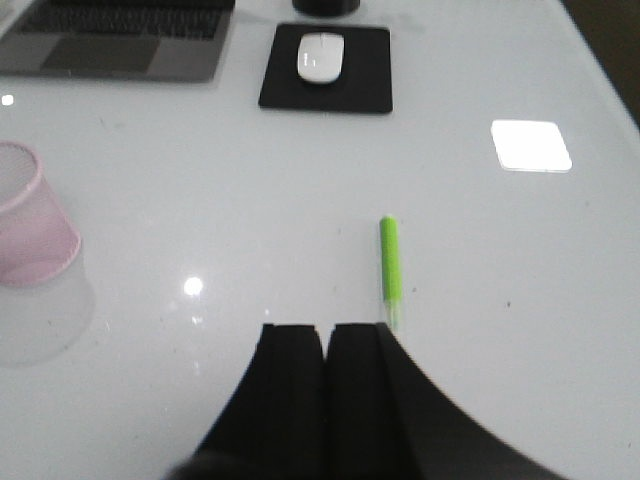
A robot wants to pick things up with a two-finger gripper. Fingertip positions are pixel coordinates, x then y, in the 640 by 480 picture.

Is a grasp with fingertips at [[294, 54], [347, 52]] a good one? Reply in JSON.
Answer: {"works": true}

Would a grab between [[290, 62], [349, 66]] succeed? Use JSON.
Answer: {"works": true}

